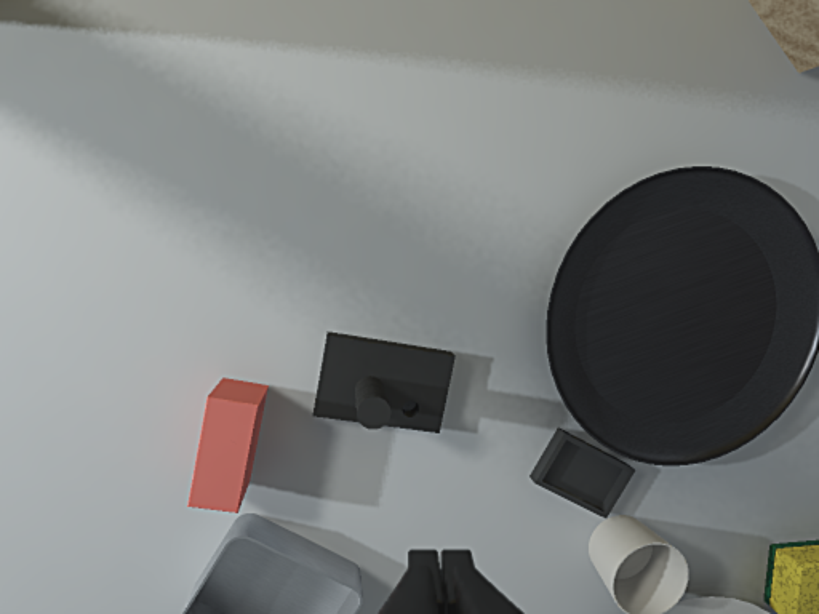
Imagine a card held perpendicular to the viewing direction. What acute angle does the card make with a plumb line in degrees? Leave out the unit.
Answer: 79
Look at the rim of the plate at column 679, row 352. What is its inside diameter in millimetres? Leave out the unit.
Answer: 233
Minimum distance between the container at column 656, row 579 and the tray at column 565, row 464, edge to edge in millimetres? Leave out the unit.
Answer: 9
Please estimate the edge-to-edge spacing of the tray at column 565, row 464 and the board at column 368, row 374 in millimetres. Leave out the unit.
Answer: 91
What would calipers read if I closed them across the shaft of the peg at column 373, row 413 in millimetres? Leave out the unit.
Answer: 22
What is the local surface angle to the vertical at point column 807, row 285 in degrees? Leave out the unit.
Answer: 60
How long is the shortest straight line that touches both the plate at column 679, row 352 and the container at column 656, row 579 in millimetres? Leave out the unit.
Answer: 53
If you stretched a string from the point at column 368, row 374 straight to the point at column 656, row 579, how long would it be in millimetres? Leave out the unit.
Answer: 298
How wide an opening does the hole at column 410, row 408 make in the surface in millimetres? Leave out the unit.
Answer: 13
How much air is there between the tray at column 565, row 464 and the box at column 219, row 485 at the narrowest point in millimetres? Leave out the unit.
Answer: 219
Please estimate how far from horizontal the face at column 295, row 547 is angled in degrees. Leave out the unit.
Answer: 90
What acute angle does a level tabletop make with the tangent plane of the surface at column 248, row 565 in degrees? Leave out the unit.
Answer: 0
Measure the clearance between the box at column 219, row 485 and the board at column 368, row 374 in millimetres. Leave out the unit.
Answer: 36
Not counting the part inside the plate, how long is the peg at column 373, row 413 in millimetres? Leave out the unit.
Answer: 49
